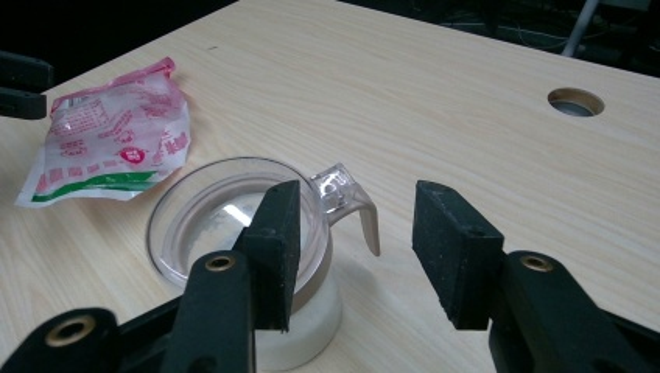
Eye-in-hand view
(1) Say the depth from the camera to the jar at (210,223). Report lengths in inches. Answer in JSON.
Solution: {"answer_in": 7.0}
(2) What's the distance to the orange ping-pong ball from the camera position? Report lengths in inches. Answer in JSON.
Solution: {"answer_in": null}
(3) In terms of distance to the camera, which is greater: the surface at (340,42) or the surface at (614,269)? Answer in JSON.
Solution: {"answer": "surface at (340,42)"}
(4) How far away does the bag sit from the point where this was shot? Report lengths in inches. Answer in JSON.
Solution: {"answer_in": 12.4}
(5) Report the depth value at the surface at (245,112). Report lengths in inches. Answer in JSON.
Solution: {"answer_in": 14.9}
